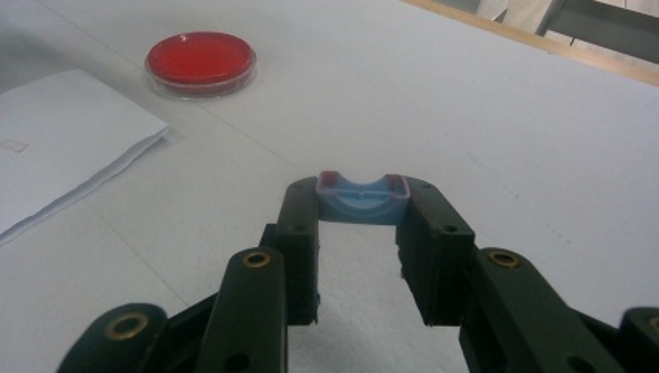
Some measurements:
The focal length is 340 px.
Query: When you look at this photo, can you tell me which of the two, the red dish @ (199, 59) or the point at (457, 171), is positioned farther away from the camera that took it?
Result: The red dish @ (199, 59)
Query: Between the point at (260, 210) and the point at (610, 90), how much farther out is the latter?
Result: 11.6 centimetres
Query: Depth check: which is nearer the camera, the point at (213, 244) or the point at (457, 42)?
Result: The point at (213, 244)
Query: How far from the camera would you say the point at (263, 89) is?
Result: 25.4 centimetres
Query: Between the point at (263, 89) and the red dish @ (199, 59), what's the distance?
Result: 5.1 centimetres
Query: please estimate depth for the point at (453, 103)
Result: 26.1 centimetres
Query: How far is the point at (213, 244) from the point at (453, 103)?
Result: 20.3 centimetres
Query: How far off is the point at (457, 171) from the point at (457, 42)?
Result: 19.1 centimetres
